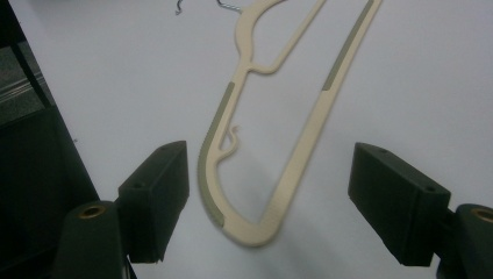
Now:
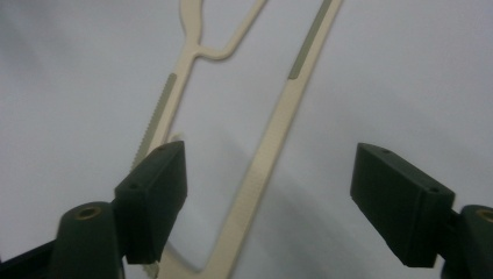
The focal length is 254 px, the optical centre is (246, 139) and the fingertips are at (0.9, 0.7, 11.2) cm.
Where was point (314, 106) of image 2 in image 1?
[342, 111]
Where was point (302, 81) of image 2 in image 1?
[333, 92]
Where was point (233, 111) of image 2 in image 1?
[278, 111]
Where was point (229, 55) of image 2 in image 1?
[276, 70]
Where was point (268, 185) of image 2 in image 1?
[307, 168]
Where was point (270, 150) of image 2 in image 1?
[308, 142]
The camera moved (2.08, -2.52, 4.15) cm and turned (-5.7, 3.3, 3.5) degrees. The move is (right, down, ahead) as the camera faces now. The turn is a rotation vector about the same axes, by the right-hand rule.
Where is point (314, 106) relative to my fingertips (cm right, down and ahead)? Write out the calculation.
Match in image 1: (342, 111)
Lens distortion: small
Corrected for the turn = (342, 111) rotated by (5.7, -3.3, -3.5) degrees = (324, 80)
Parallax in y = 80 - 106 = -26 px
Pixels from centre = 80 - 139 = -59 px
Depth = (focal length · move down - pixels from centre · move ahead) / parallax = (254 · (-2.52) - (-59) · 4.15) / (-26) = (-640.08 - (-244.85)) / (-26) = -395.23 / (-26) = 15.2 cm
Right of the camera = (x - centre x) · depth / focal length = (314 - 246) · 15.2 / 254 = 4.1 cm
Down from the camera = (y - centre y) · depth / focal length = (106 - 139) · 15.2 / 254 = -2.0 cm
From the fingertips = (right, down, depth) - fingertips = (4.1, -2.0, 15.2) - (0.9, 0.7, 11.2) = (3.2, -2.7, 4.0) cm
Between the fingers? no
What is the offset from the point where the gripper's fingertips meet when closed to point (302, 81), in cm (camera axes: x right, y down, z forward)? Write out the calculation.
Match in image 1: (333, 92)
Lens distortion: small
Corrected for the turn = (333, 92) rotated by (5.7, -3.3, -3.5) degrees = (315, 62)
Parallax in y = 62 - 81 = -19 px
Pixels from centre = 62 - 139 = -77 px
Depth = (focal length · move down - pixels from centre · move ahead) / parallax = (254 · (-2.52) - (-77) · 4.15) / (-19) = (-640.08 - (-319.55)) / (-19) = -320.53 / (-19) = 16.9 cm
Right of the camera = (x - centre x) · depth / focal length = (302 - 246) · 16.9 / 254 = 3.7 cm
Down from the camera = (y - centre y) · depth / focal length = (81 - 139) · 16.9 / 254 = -3.9 cm
From the fingertips = (right, down, depth) - fingertips = (3.7, -3.9, 16.9) - (0.9, 0.7, 11.2) = (2.8, -4.6, 5.7) cm
Between the fingers? no
